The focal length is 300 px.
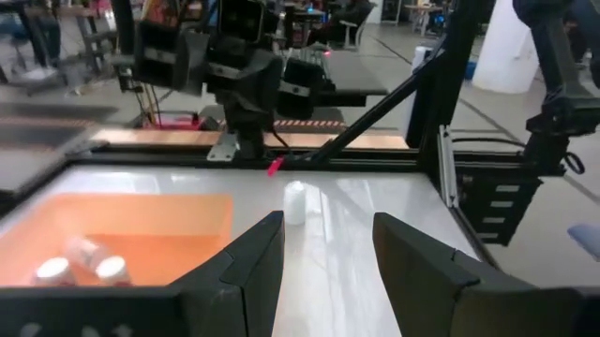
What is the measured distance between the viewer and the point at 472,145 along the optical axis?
2.270 feet

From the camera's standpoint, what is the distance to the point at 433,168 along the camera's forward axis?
22.83 inches

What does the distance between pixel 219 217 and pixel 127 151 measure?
1.153 feet

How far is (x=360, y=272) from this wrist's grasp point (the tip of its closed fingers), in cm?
30.8

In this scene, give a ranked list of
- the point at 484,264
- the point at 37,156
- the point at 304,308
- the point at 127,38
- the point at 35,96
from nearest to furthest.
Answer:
the point at 484,264 → the point at 304,308 → the point at 127,38 → the point at 37,156 → the point at 35,96

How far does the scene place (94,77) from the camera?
3.736 meters

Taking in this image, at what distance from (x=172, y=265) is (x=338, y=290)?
0.708ft

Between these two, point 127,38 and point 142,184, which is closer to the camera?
point 142,184

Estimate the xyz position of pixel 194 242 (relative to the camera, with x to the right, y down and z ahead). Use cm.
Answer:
(-15.2, 10.0, 42.6)

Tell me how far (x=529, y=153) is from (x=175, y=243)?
2.214 feet

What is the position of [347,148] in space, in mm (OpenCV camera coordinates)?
(94, -49, 643)

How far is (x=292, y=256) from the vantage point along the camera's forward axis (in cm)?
41.1

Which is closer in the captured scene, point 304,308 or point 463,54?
point 304,308

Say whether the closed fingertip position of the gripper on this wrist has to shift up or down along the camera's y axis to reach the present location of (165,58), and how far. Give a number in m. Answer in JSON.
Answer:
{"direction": "up", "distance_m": 0.132}

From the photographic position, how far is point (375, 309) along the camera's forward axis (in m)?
0.346

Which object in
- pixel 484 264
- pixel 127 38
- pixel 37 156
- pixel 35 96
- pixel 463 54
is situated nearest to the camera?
pixel 484 264

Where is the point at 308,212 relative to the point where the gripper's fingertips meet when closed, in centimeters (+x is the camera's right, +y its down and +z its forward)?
(0.0, 4.6, 38.3)

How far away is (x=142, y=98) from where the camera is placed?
1.151m

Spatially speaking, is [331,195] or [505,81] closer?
[331,195]

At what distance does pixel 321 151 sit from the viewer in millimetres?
598

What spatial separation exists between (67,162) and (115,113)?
2.794 meters

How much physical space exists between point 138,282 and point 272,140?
38.3 cm

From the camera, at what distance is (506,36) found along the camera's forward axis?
323.0cm

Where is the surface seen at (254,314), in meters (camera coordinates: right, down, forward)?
(-0.010, 0.031, 0.065)

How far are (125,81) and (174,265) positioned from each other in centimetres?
72.0

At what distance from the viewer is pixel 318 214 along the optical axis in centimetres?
48.6

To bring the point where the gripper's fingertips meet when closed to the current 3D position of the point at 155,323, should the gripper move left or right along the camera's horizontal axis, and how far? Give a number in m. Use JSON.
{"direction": "left", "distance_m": 0.027}
